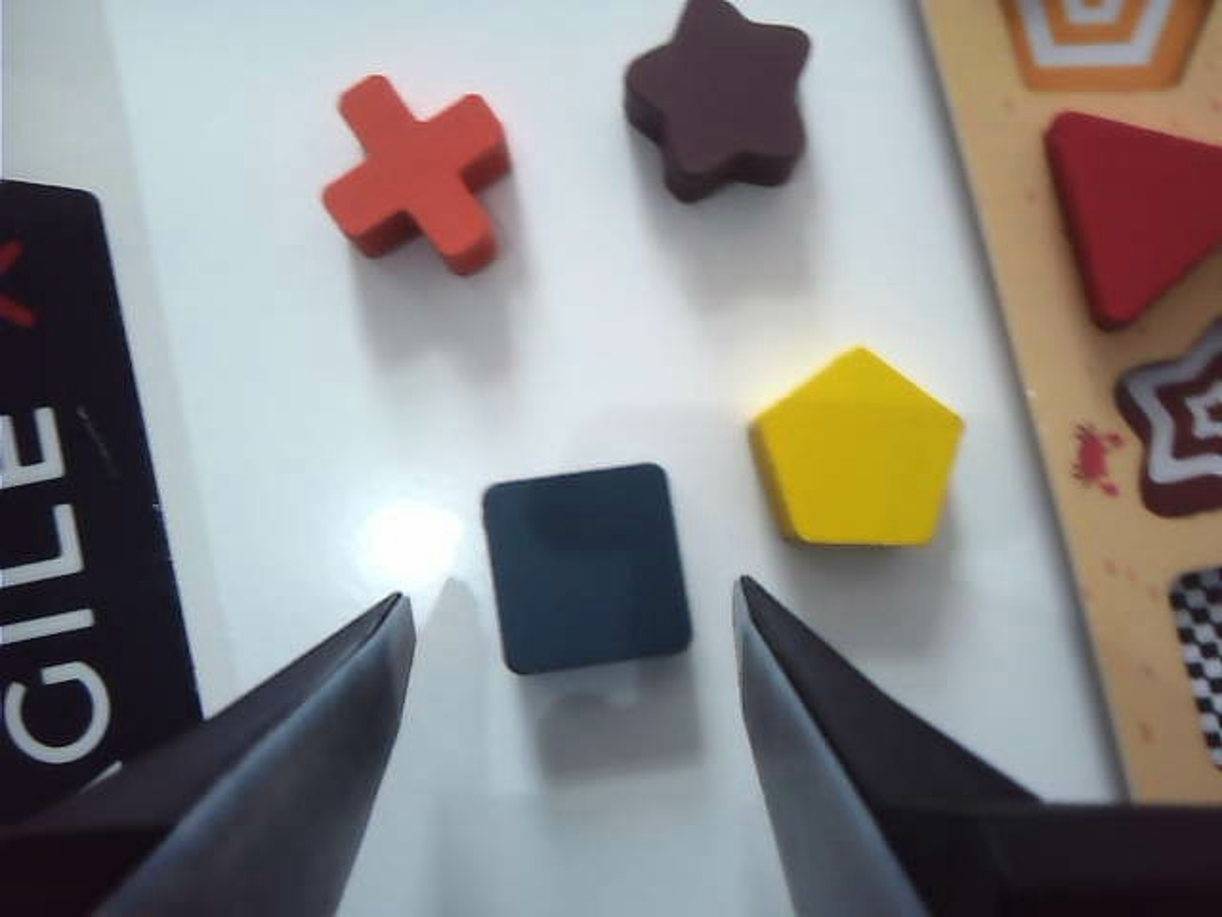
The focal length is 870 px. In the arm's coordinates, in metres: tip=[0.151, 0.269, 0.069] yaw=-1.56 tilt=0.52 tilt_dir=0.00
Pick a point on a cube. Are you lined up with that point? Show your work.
Cube: at (587, 566)
Where the gripper would land: (570, 606)
Offset right in the image ≈ 0.002 m
Offset up in the image ≈ 0.007 m
Image right, in the arm's axes = (cos(yaw), sin(yaw)) = (cos(-1.56), sin(-1.56)) = (0.011, -1.000)
Image up, in the arm's axes = (-sin(yaw), cos(yaw)) = (1.000, 0.011)
Move = offset right * image right + offset up * image up = 0.002 * (0.011, -1.000) + 0.007 * (1.000, 0.011) = (0.007, -0.002) m
New position = tip + move = (0.151, 0.269) + (0.007, -0.002) = (0.158, 0.267) m
Length of the move = sqrt(0.007^2 + (-0.002)^2) = 0.007 m
Lined up (within 0.02 m)? 0.007 < 0.02, so yes
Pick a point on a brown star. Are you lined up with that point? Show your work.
Brown star: at (720, 98)
Where the gripper would land: (570, 606)
Offset right in the image ≈ 0.020 m
Offset up in the image ≈ 0.089 m
Image right, in the arm's axes = (cos(yaw), sin(yaw)) = (cos(-1.56), sin(-1.56)) = (0.011, -1.000)
Image up, in the arm's axes = (-sin(yaw), cos(yaw)) = (1.000, 0.011)
Move = offset right * image right + offset up * image up = 0.020 * (0.011, -1.000) + 0.089 * (1.000, 0.011) = (0.089, -0.019) m
New position = tip + move = (0.151, 0.269) + (0.089, -0.019) = (0.240, 0.250) m
Length of the move = sqrt(0.089^2 + (-0.019)^2) = 0.091 m
Lined up (within 0.02 m)? 0.091 >= 0.02, so no
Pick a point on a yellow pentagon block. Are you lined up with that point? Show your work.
Yellow pentagon block: at (854, 449)
Where the gripper would land: (570, 606)
Offset right in the image ≈ 0.046 m
Offset up in the image ≈ 0.030 m
Image right, in the arm's axes = (cos(yaw), sin(yaw)) = (cos(-1.56), sin(-1.56)) = (0.011, -1.000)
Image up, in the arm's axes = (-sin(yaw), cos(yaw)) = (1.000, 0.011)
Move = offset right * image right + offset up * image up = 0.046 * (0.011, -1.000) + 0.030 * (1.000, 0.011) = (0.031, -0.046) m
New position = tip + move = (0.151, 0.269) + (0.031, -0.046) = (0.182, 0.223) m
Length of the move = sqrt(0.031^2 + (-0.046)^2) = 0.055 m
Lined up (within 0.02 m)? 0.055 >= 0.02, so no
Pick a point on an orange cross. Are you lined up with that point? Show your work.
Orange cross: at (419, 170)
Where the gripper would land: (570, 606)
Offset right in the image ≈ -0.031 m
Offset up in the image ≈ 0.072 m
Image right, in the arm's axes = (cos(yaw), sin(yaw)) = (cos(-1.56), sin(-1.56)) = (0.011, -1.000)
Image up, in the arm's axes = (-sin(yaw), cos(yaw)) = (1.000, 0.011)
Move = offset right * image right + offset up * image up = -0.031 * (0.011, -1.000) + 0.072 * (1.000, 0.011) = (0.072, 0.032) m
New position = tip + move = (0.151, 0.269) + (0.072, 0.032) = (0.223, 0.301) m
Length of the move = sqrt(0.072^2 + 0.032^2) = 0.079 m
Lined up (within 0.02 m)? 0.079 >= 0.02, so no
